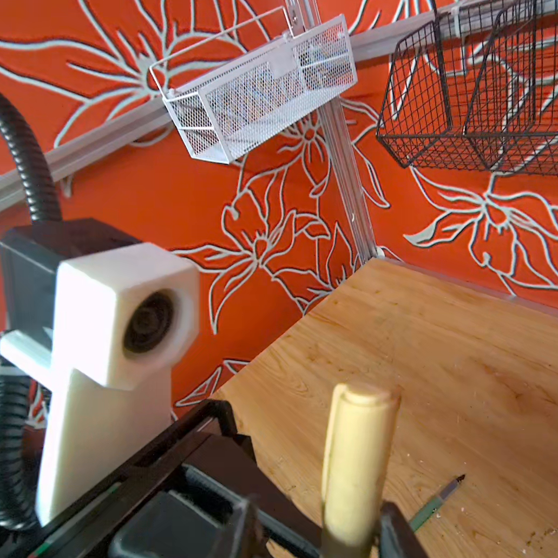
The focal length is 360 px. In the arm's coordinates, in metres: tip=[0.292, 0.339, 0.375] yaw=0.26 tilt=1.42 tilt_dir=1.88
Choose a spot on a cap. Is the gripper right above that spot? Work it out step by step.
Cap: at (356, 467)
Spot straight below the gripper: (312, 521)
Gap right in the picture ≈ 0.018 m
Gap up in the picture ≈ -0.002 m
Picture right, in the arm's axes = (cos(yaw), sin(yaw)) = (cos(0.26), sin(0.26)) = (0.966, 0.257)
Picture up, in the arm's axes = (-sin(yaw), cos(yaw)) = (-0.257, 0.966)
Move = gap right * picture right + gap up * picture up = 0.018 * (0.966, 0.257) + (-0.002) * (-0.257, 0.966) = (0.018, 0.003) m
New position = tip + move = (0.292, 0.339) + (0.018, 0.003) = (0.310, 0.342) m
Distance to move = sqrt(0.018^2 + 0.003^2) = 0.018 m
Lined up (within 0.02 m)? 0.018 < 0.02, so yes
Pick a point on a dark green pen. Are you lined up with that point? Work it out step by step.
Dark green pen: at (432, 504)
Spot straight below the gripper: (312, 521)
Gap right in the picture ≈ 0.023 m
Gap up in the picture ≈ 0.171 m
Picture right, in the arm's axes = (cos(yaw), sin(yaw)) = (cos(0.26), sin(0.26)) = (0.966, 0.257)
Picture up, in the arm's axes = (-sin(yaw), cos(yaw)) = (-0.257, 0.966)
Move = gap right * picture right + gap up * picture up = 0.023 * (0.966, 0.257) + 0.171 * (-0.257, 0.966) = (-0.022, 0.171) m
New position = tip + move = (0.292, 0.339) + (-0.022, 0.171) = (0.270, 0.510) m
Distance to move = sqrt((-0.022)^2 + 0.171^2) = 0.172 m
Lined up (within 0.02 m)? 0.172 >= 0.02, so no
